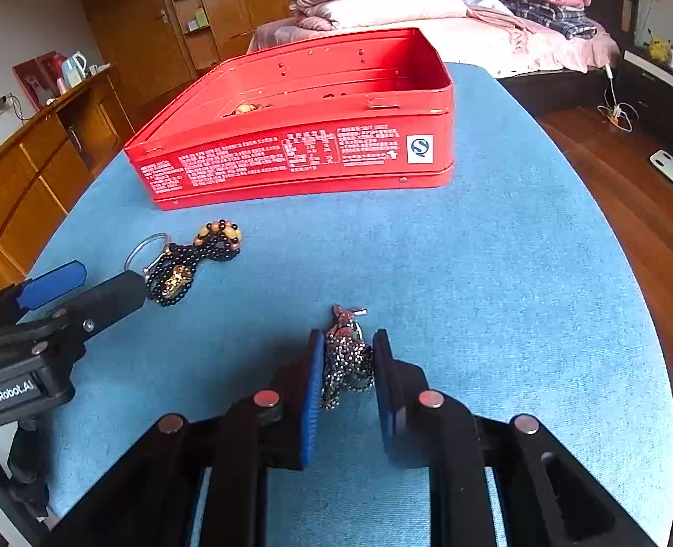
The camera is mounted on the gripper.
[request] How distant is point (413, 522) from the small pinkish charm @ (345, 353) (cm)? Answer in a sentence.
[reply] distance from the small pinkish charm @ (345, 353) to point (413, 522) is roughly 7.4 centimetres
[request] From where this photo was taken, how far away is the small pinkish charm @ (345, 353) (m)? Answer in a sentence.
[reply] Looking through the camera, the small pinkish charm @ (345, 353) is about 0.118 metres away.
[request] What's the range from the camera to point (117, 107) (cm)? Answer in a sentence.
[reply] Along the camera's viewing axis, point (117, 107) is 153.2 centimetres out.
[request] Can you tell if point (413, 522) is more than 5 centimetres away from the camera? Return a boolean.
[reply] true
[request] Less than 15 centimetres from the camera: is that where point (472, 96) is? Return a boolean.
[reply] false
